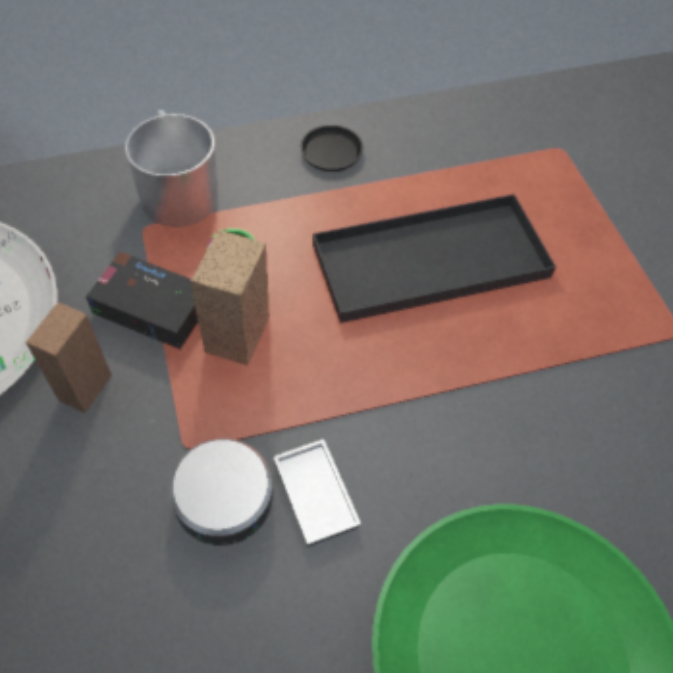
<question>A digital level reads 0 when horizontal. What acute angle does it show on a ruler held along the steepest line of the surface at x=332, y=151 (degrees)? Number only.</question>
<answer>0</answer>
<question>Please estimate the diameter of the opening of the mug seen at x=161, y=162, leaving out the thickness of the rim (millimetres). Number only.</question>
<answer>87</answer>
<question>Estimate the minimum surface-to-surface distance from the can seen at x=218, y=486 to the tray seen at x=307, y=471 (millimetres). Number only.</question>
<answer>10</answer>
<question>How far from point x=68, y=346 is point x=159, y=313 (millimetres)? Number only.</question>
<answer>114</answer>
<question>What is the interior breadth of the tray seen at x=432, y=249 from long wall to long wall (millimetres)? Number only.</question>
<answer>101</answer>
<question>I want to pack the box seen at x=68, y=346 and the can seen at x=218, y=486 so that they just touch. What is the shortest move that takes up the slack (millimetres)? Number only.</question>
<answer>113</answer>
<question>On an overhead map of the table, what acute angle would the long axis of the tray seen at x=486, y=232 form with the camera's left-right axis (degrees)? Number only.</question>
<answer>16</answer>
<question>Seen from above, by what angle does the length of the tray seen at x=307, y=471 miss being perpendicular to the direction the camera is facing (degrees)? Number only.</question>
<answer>67</answer>
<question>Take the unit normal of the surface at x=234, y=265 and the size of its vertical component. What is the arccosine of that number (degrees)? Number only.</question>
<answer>0</answer>
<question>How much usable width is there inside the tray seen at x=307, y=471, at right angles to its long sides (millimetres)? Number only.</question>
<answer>43</answer>
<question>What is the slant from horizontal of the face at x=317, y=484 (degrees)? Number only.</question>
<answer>0</answer>
